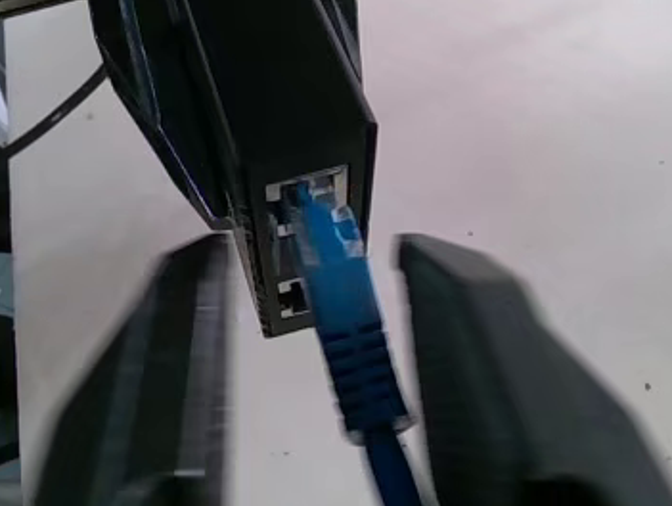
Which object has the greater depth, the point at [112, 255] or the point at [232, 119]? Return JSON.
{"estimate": "point at [112, 255]"}
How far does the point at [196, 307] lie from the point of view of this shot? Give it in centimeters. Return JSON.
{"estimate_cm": 7.9}
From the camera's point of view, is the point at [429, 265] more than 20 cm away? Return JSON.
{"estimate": false}
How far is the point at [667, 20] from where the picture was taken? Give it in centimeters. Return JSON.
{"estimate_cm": 29.1}
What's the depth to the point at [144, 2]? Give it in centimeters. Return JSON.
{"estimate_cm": 11.3}
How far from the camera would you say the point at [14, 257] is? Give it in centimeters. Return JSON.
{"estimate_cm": 29.9}
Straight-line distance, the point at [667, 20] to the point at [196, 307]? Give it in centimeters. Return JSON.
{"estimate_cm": 27.0}
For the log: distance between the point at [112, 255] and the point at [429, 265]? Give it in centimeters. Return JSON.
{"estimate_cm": 21.2}
